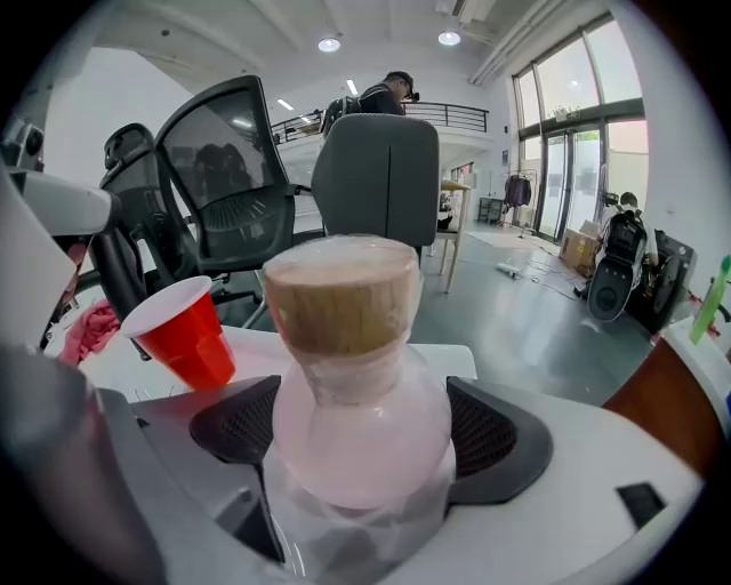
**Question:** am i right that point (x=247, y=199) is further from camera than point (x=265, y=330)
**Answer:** No.

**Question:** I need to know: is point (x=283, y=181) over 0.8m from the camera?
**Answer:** No.

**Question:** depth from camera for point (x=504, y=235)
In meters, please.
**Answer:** 2.489m.

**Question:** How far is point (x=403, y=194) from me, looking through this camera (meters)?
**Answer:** 0.471m.

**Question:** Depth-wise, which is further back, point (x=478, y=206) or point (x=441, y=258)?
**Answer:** Point (x=478, y=206).

